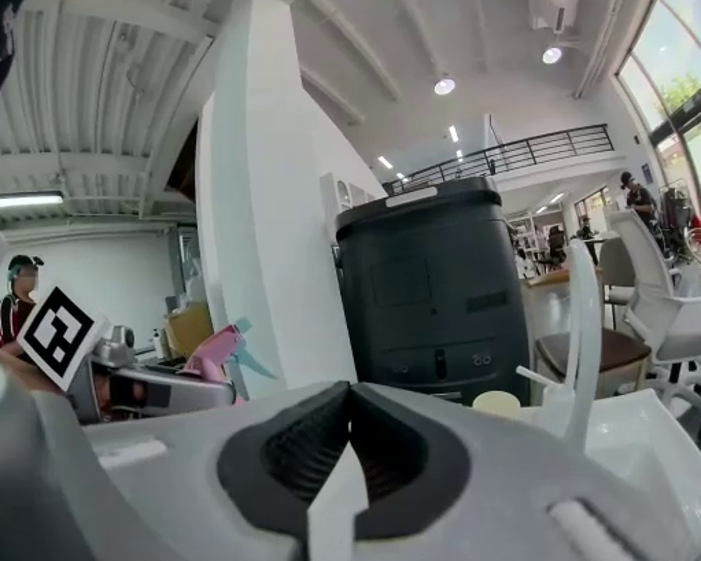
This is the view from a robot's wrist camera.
Depth reading at the spray bottle near (214,349), in m? Roughly is fine.
0.17
Please report the distance between the lens and the spot at (491,369). [m] Roughly is fine.
0.50
Quick check: how far is the spot at (445,379) from the spray bottle near (214,349), in m? Roughly is fine.
0.59
In terms of distance to the camera, which is greater: the spot at (179,187) or the spot at (386,338)?
spot at (179,187)
Camera-to-spot at (377,91) range, in m? Roughly is fine.
3.77
Is the distance from the camera to the spot at (445,379) smaller than the distance from the camera to the spot at (166,346)? Yes or no?
yes
